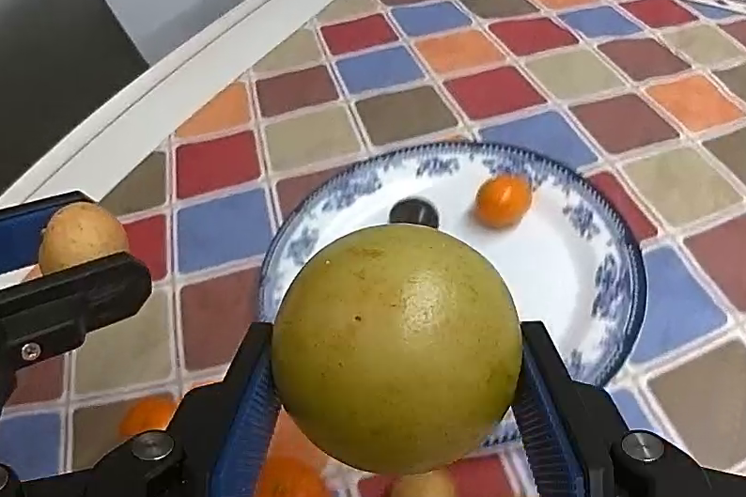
Depth to the small pale yellow fruit seen at column 82, row 230, please. [cm] Leave out the unit.
13.6

Is the green fruit seen at column 395, row 332 more than 2 cm wide, edge to edge? Answer yes or no.
Yes.

